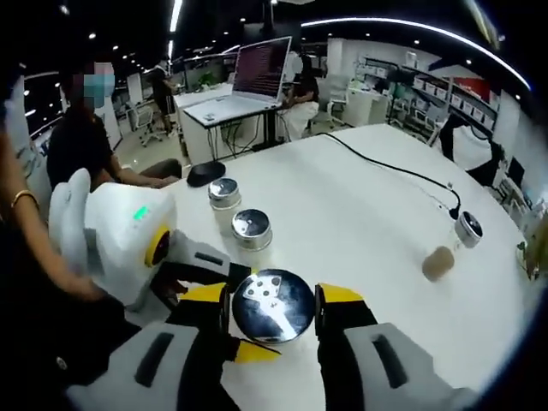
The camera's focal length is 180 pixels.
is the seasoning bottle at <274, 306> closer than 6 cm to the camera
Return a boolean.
false
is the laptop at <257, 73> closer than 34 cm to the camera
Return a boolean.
false
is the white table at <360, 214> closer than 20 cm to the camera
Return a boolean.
false
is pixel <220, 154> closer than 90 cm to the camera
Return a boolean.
false
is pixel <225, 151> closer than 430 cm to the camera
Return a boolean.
true
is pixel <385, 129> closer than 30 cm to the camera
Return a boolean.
false
